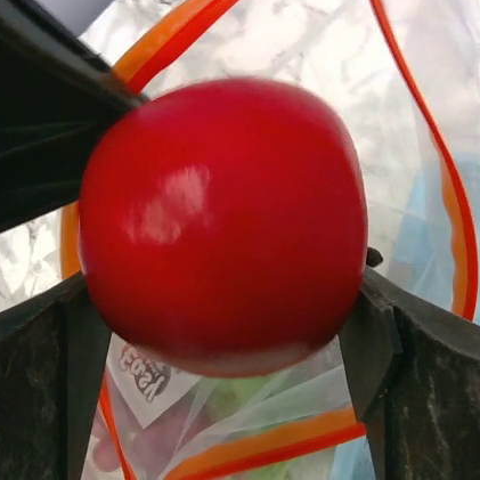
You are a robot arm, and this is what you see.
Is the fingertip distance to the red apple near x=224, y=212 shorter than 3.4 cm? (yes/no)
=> no
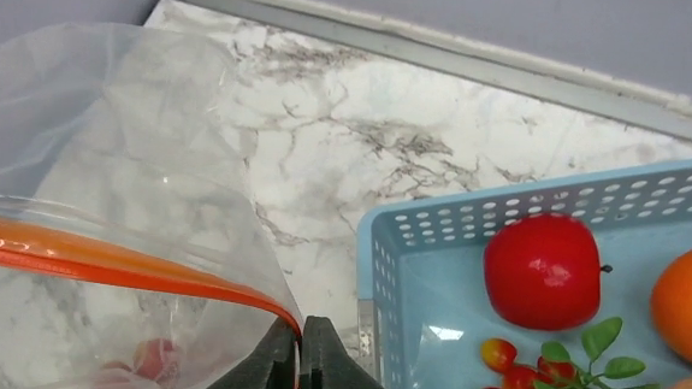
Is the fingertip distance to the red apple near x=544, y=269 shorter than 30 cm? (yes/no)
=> yes
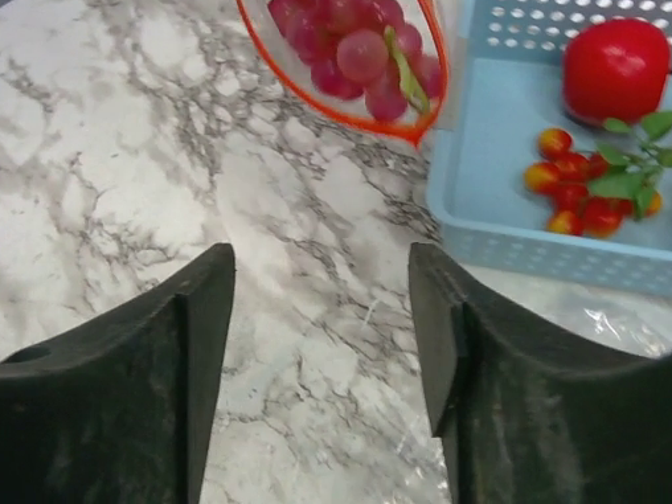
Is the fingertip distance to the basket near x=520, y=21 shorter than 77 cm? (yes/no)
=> yes
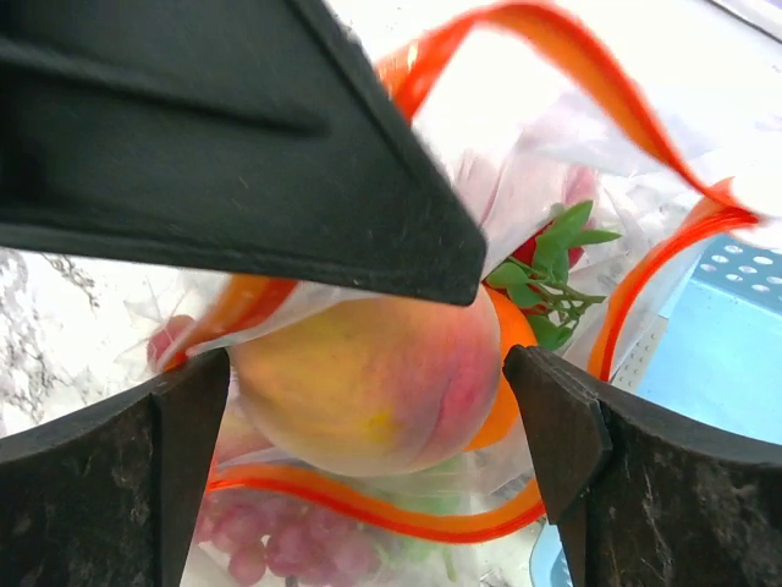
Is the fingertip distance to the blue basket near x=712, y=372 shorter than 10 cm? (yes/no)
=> no
